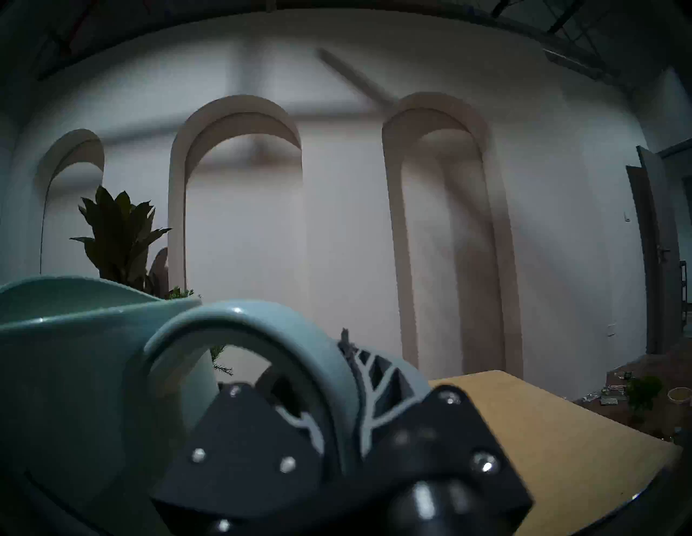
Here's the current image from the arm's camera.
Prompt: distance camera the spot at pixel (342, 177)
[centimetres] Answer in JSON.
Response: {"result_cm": 155.1}

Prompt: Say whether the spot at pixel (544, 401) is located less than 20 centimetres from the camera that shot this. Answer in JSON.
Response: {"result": false}

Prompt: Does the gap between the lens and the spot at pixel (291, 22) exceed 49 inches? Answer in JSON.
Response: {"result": true}

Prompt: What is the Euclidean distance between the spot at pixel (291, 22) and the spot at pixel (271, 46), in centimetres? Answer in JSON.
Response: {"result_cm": 28.5}

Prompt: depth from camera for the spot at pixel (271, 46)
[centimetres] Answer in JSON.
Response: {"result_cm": 159.9}

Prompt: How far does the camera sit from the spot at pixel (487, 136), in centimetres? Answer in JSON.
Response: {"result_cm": 172.3}

